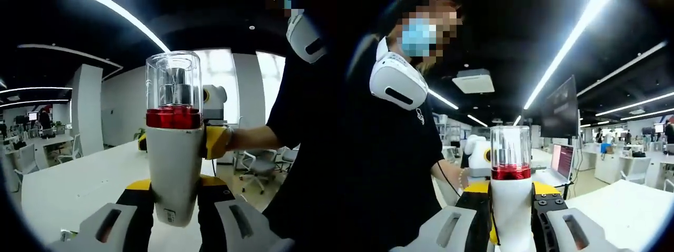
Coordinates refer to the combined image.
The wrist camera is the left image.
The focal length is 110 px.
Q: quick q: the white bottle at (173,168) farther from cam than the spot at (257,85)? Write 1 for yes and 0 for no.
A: 0
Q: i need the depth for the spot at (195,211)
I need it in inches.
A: Around 14.1 inches.
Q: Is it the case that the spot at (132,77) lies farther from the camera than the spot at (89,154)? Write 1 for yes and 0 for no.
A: 1
